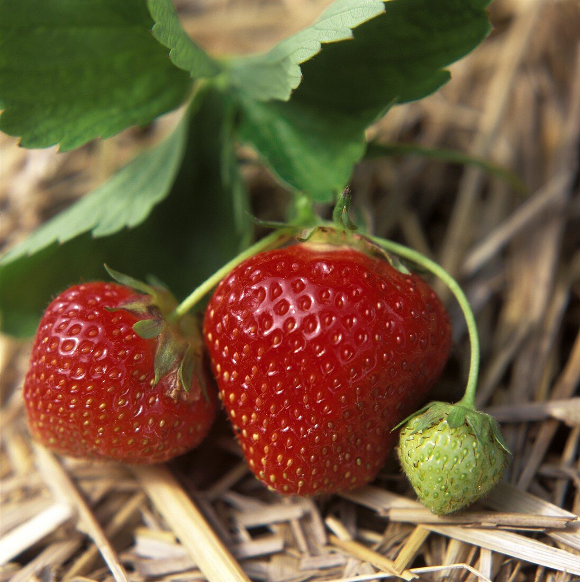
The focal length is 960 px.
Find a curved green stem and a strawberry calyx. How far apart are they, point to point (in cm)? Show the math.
Curved green stem: pixel (460, 300), depth ≈ 15.0 cm
Strawberry calyx: pixel (166, 336), depth ≈ 15.0 cm
Offset across the image ≈ 4.6 cm
Depth offset = 15.0 - 15.0 = 0.0 cm
Straight-line distance = √(offset across the image² + depth offset²) = √(4.6² + 0.0²) = 4.6 cm
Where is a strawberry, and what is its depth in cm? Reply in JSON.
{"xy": [323, 360], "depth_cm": 14.1}
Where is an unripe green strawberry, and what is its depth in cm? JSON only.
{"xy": [451, 455], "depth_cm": 13.7}
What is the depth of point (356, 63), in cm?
16.5
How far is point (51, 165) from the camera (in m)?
0.22
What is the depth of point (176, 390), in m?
0.15
